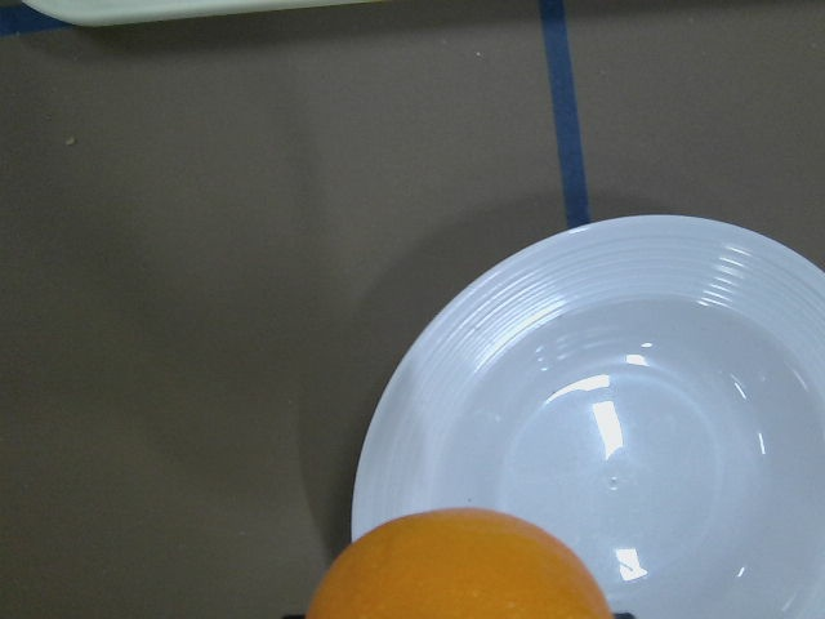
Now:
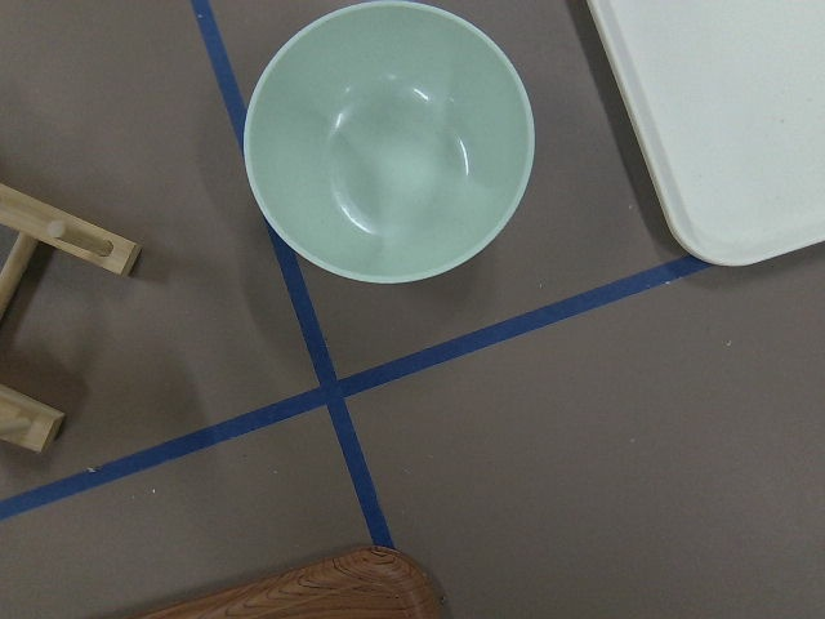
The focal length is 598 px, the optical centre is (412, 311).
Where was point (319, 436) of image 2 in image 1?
out of view
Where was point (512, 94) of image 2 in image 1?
out of view
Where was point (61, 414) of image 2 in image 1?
out of view
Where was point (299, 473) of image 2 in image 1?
out of view
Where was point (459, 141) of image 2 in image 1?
out of view
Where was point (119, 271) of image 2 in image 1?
out of view
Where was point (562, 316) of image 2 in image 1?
out of view
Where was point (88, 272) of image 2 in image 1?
out of view
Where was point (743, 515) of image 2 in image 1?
[43, 373]
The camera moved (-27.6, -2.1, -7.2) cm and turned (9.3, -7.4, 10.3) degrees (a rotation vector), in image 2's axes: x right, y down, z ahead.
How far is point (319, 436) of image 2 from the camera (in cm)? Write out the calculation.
In image 1: out of view, so can't triangulate
Estimated depth ~ 32.2 cm
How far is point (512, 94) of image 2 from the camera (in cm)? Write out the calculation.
In image 1: out of view, so can't triangulate
Estimated depth ~ 27.6 cm
